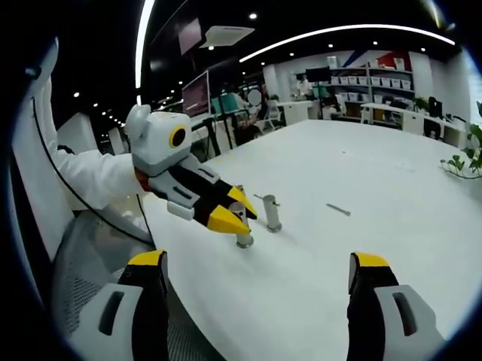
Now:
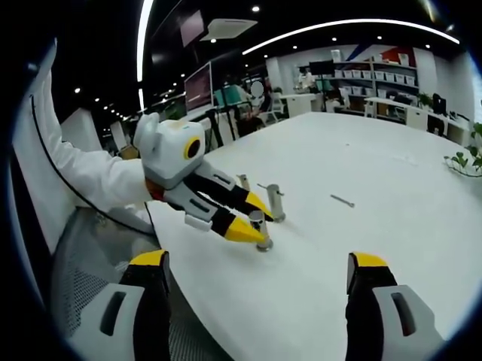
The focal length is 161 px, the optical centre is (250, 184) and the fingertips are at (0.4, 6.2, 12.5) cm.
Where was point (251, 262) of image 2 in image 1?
[247, 268]
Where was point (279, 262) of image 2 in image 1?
[276, 270]
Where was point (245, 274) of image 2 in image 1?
[243, 279]
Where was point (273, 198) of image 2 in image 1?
[268, 208]
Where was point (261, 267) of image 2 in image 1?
[258, 274]
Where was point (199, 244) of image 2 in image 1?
[195, 250]
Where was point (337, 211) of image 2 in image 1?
[333, 219]
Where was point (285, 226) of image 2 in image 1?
[282, 236]
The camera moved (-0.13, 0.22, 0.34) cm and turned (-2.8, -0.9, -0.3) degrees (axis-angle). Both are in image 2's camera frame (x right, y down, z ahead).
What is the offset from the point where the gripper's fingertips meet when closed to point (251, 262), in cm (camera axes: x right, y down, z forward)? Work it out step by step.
In image 1: (247, 268)
Lens distortion: small
Without the rotation = (247, 268) rotated by (2.8, 0.9, 0.3) degrees = (249, 258)
Disparity in y = 258 − 262 = -4 px, too small to triangulate
Depth ≈ 20.8 cm
Right of the camera ≈ 0.1 cm
Down from the camera ≈ 10.9 cm
Offset = (right, down, depth) − fingertips = (0.1, 10.9, 20.8) − (0.4, 6.2, 12.5) = (-0.3, 4.7, 8.3) cm
Between the fingers? no
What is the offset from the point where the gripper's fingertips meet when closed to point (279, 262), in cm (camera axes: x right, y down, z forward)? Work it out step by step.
In image 1: (276, 270)
Lens distortion: too large to triangulate
Depth ≈ 19.7 cm
Right of the camera ≈ 3.8 cm
Down from the camera ≈ 10.6 cm
Offset = (right, down, depth) − fingertips = (3.8, 10.6, 19.7) − (0.4, 6.2, 12.5) = (3.4, 4.4, 7.2) cm
Between the fingers? no
